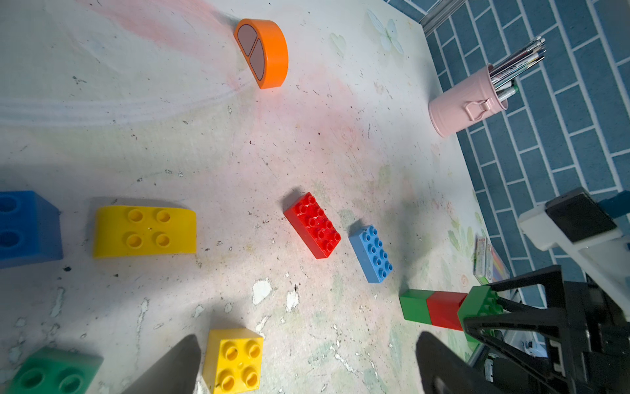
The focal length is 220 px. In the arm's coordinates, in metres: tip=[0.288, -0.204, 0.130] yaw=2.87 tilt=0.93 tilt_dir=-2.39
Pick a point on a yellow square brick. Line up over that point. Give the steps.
Yellow square brick: at (233, 360)
Where the gripper would land: (228, 309)
Gap right in the picture ≈ -0.006 m (measured parallel to the ground, though from here the point appears right of the landing spot)
Gap up in the picture ≈ -0.026 m
Picture right, in the arm's axes = (cos(yaw), sin(yaw)) = (cos(2.87), sin(2.87)) = (-0.963, 0.268)
Picture up, in the arm's axes = (-sin(yaw), cos(yaw)) = (-0.268, -0.963)
Move = gap right × picture right + gap up × picture up = -0.006 × (-0.963, 0.268) + (-0.026) × (-0.268, -0.963) = (0.013, 0.023) m
Goal = tip + move = (0.288, -0.204) + (0.013, 0.023) = (0.301, -0.181) m
Length of the move = √(0.013² + 0.023²) = 0.026 m
Lined up to begin with (within 0.02 m)? 0.026 ≥ 0.02, so no
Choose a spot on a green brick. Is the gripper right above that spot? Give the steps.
Green brick: at (51, 372)
Where the gripper would land: (228, 309)
Gap right in the picture ≈ -0.097 m
Gap up in the picture ≈ -0.022 m
Picture right, in the arm's axes = (cos(yaw), sin(yaw)) = (cos(2.87), sin(2.87)) = (-0.963, 0.268)
Picture up, in the arm's axes = (-sin(yaw), cos(yaw)) = (-0.268, -0.963)
Move = gap right × picture right + gap up × picture up = -0.097 × (-0.963, 0.268) + (-0.022) × (-0.268, -0.963) = (0.099, -0.005) m
Goal = tip + move = (0.288, -0.204) + (0.099, -0.005) = (0.387, -0.209) m
Length of the move = √(0.099² + (-0.005)²) = 0.099 m
Lined up (within 0.02 m)? 0.099 ≥ 0.02, so no
